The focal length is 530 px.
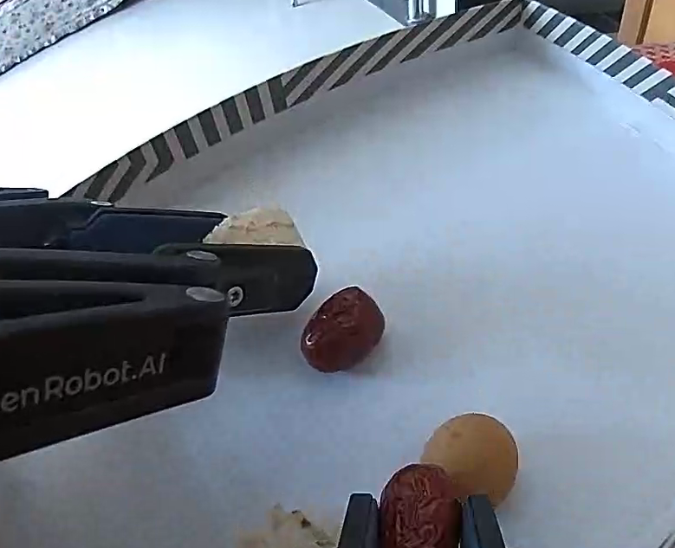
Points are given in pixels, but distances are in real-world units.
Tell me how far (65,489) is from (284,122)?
17.4cm

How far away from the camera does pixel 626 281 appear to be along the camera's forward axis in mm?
174

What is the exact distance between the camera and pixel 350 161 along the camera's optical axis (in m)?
0.228

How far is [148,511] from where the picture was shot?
147 mm

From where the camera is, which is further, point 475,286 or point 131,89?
point 131,89

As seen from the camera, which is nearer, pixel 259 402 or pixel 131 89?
pixel 259 402

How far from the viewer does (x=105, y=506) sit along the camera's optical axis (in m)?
0.150

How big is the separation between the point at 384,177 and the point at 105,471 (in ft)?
0.507

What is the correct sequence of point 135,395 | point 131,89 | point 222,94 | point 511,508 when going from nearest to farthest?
point 135,395
point 511,508
point 222,94
point 131,89

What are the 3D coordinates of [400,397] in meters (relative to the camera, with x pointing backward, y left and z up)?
(-0.159, -0.019, -0.038)

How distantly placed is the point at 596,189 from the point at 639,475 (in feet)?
0.399

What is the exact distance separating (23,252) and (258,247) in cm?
6.6

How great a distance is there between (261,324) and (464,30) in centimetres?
18.3

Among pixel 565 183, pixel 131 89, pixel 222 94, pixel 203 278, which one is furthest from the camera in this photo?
pixel 131 89

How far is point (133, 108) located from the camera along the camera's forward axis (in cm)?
181.2

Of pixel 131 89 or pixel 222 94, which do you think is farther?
pixel 131 89

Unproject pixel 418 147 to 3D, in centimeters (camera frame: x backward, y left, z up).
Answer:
(-22.8, -3.4, 5.6)

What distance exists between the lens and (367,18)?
1999mm

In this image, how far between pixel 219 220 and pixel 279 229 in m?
0.020

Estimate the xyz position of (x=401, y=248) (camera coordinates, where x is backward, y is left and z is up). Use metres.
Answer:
(-0.196, -0.023, 0.010)

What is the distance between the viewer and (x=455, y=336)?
0.170 m

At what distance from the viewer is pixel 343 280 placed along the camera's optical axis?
0.624 feet

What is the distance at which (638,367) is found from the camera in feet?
0.501
